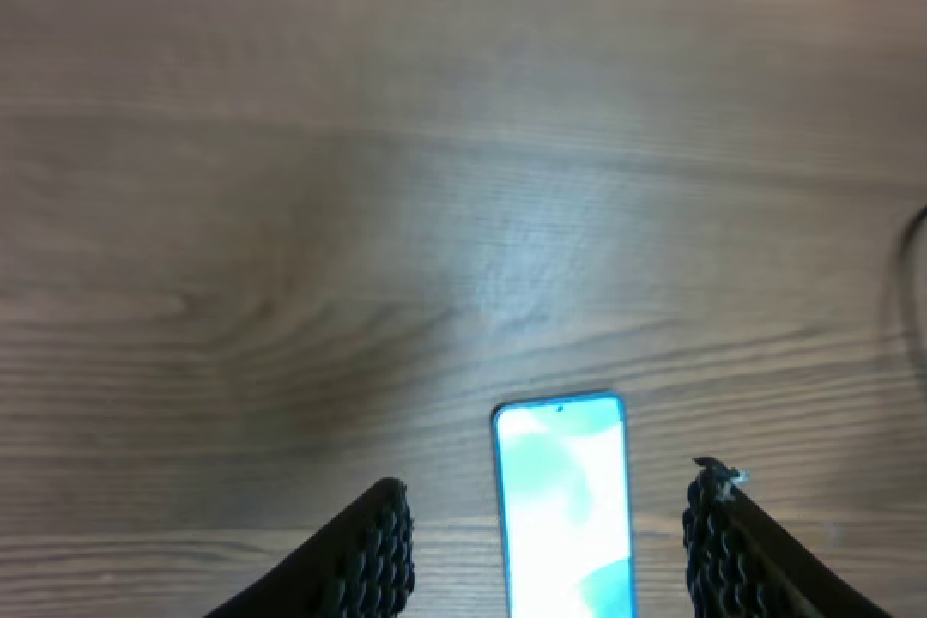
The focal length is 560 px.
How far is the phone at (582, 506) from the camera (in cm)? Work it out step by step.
Physical span: about 7.5 cm
Edge pixels: (501, 512), (628, 504)
Span in pixels = sqrt((628 - 501)^2 + (512 - 504)^2) = 127 px
Distance = focal length * physical span / span in pixels = 560 * 7.5 / 127 = 33.1 cm
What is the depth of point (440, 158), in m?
0.298
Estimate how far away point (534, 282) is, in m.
0.314
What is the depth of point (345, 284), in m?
0.294
